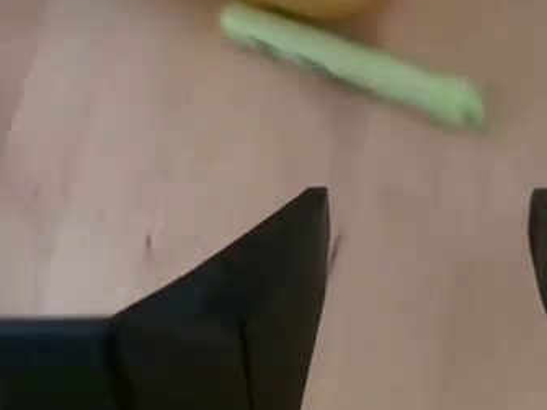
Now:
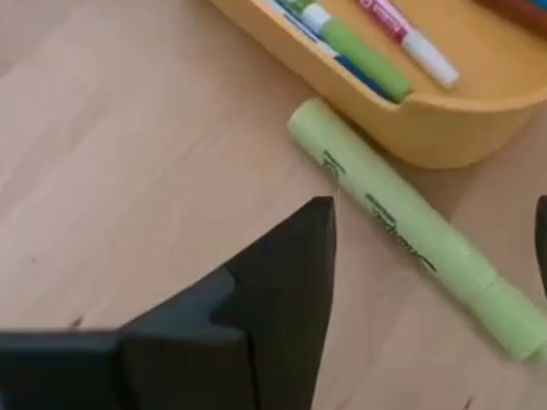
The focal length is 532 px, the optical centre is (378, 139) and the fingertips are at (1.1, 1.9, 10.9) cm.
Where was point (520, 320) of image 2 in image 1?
[446, 96]
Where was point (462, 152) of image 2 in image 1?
out of view
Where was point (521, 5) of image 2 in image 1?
out of view
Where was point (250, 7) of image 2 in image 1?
out of view
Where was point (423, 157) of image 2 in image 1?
[326, 7]
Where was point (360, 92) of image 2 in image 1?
out of view
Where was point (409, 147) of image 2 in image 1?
[307, 5]
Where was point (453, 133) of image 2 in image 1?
out of view
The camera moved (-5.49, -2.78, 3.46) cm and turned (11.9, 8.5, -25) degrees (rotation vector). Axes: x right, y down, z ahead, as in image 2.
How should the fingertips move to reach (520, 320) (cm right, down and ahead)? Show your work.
Same point in image 1: (446, 96)
Lens distortion: small
Without the rotation = (446, 96) rotated by (-11.9, -8.5, 25) degrees = (357, 219)
Shift in x = 357 - 520 = -163 px
Pixels from centre = 357 - 378 = -21 px
Depth = (focal length · move right - pixels from centre · move ahead) / shift = (532 · (-5.49) - (-21) · 3.46) / (-163) = (-2920.68 - (-72.66)) / (-163) = -2848.02 / (-163) = 17.5 cm
Right of the camera = (x - centre x) · depth / focal length = (520 - 378) · 17.5 / 532 = 4.7 cm
Down from the camera = (y - centre y) · depth / focal length = (320 - 139) · 17.5 / 532 = 6.0 cm
From the fingertips = (right, down, depth) - fingertips = (4.7, 6.0, 17.5) - (1.1, 1.9, 10.9) = (3.6, 4.1, 6.6) cm
Would closing now pinch that exact spot? no
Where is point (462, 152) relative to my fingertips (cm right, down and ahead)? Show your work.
Same point in image 1: out of view, so can't triangulate
Estimated depth ≈ 18.5 cm
Right of the camera = (x - centre x) · depth / focal length = (462 - 378) · 18.5 / 532 = 2.9 cm
Down from the camera = (y - centre y) · depth / focal length = (152 - 139) · 18.5 / 532 = 0.5 cm
From the fingertips = (right, down, depth) - fingertips = (2.9, 0.5, 18.5) - (1.1, 1.9, 10.9) = (1.8, -1.4, 7.6) cm
Would closing now pinch that exact spot? no
